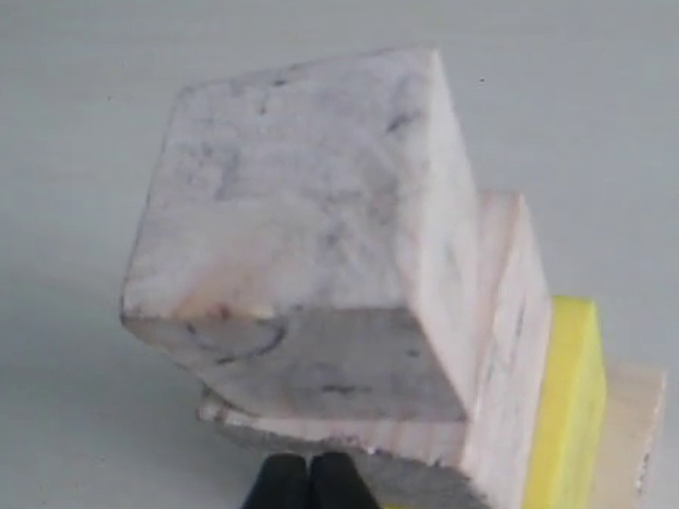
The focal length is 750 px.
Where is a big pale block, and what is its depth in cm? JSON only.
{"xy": [303, 271], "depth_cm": 9.0}
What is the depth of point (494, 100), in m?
0.367
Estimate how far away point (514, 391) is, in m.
0.139
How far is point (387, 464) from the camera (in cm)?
12.4
